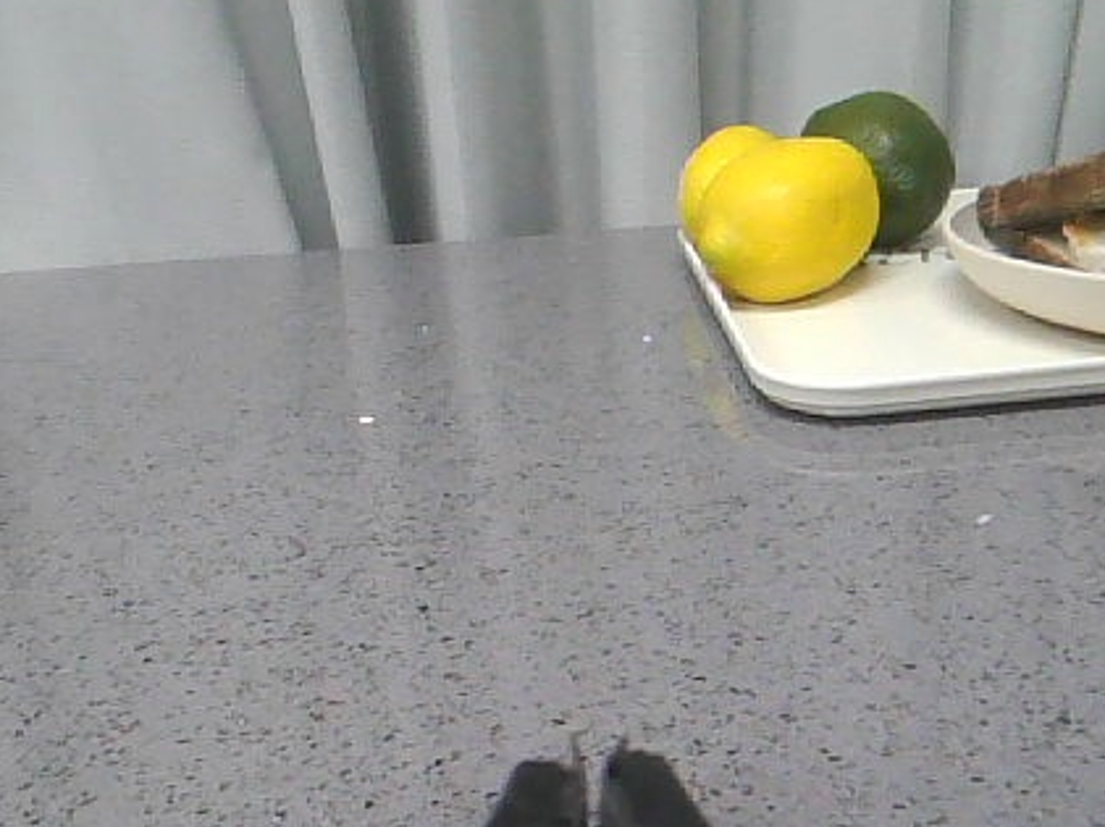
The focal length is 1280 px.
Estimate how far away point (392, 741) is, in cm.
26.9
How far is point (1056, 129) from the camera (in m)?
0.69
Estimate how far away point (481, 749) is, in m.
0.26
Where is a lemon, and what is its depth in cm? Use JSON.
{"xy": [786, 216], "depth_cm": 49.5}
